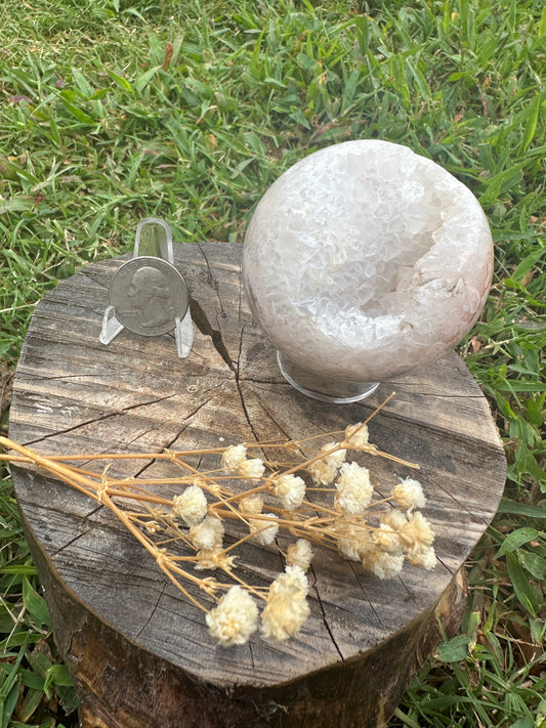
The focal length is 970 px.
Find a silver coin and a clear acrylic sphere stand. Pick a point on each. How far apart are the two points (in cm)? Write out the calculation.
Silver coin: at (149, 295), depth ≈ 29.2 cm
Clear acrylic sphere stand: at (323, 384), depth ≈ 29.3 cm
Difference in the image plane ≈ 5.9 cm
Depth difference = 29.3 - 29.2 = 0.1 cm
Straight-line distance = √(difference in the image plane² + depth difference²) = √(5.9² + 0.1²) = 5.9 cm
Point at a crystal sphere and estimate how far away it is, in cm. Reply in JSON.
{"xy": [366, 264], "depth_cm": 25.5}
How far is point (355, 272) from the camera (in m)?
0.255
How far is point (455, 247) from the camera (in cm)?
25.1
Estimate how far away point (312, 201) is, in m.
0.255
